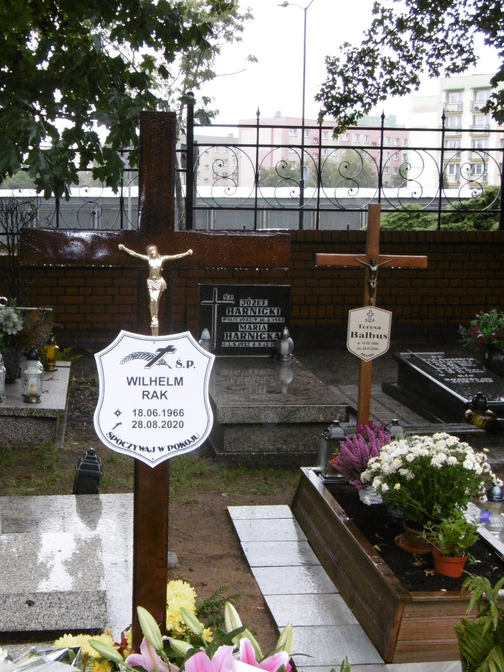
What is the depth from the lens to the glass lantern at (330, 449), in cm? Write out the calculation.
Edges: (333, 420), (332, 481)
True size across the view ≈ 27.6 cm
Size in the image = sqrt((333 - 332)^2 + (481 - 420)^2) = 61 px
Focal length ≈ 1120 px
Distance from the camera = focal length * true size / size in the image = 1120 * 27.6 / 61 = 506.8 cm
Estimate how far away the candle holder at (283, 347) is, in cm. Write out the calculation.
Edges: (286, 327), (281, 362)
True size across the view ≈ 24.7 cm
Size in the image = sqrt((286 - 281)^2 + (362 - 327)^2) = 35 px
Distance from the camera = focal length * true size / size in the image = 1120 * 24.7 / 35 = 790.4 cm
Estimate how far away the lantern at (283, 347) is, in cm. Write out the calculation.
Edges: (286, 327), (281, 362)
True size across the view ≈ 24.4 cm
Size in the image = sqrt((286 - 281)^2 + (362 - 327)^2) = 35 px
Distance from the camera = focal length * true size / size in the image = 1120 * 24.4 / 35 = 780.8 cm
